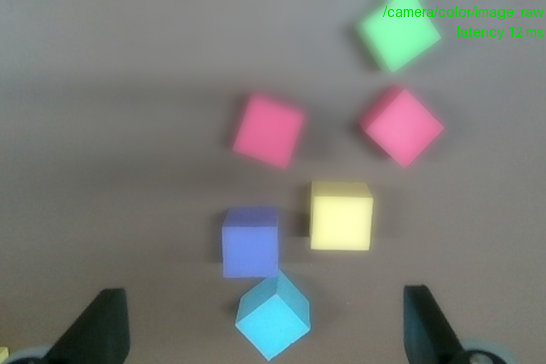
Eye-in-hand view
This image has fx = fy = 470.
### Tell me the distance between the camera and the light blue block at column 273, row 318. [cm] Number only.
51.4

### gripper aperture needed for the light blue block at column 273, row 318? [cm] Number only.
8.0

